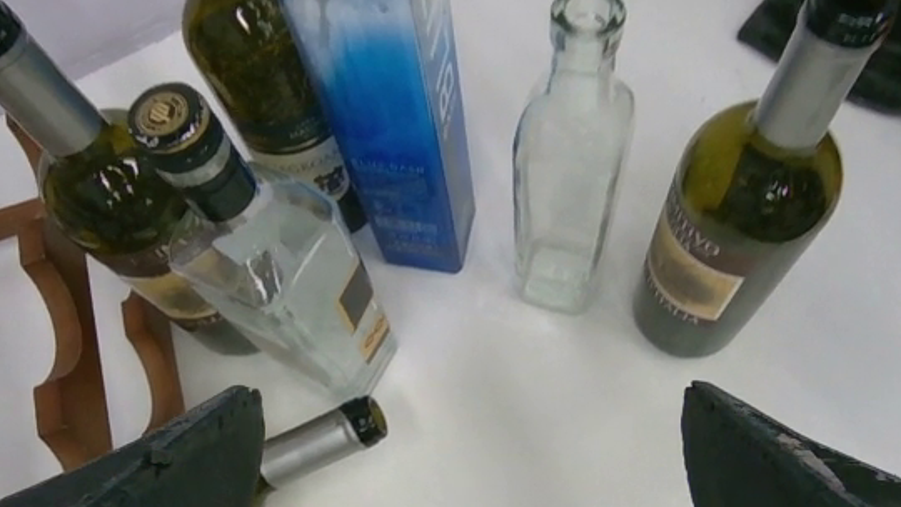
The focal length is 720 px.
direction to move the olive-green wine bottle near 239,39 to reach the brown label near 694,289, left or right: right
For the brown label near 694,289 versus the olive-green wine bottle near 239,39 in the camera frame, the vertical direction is down.
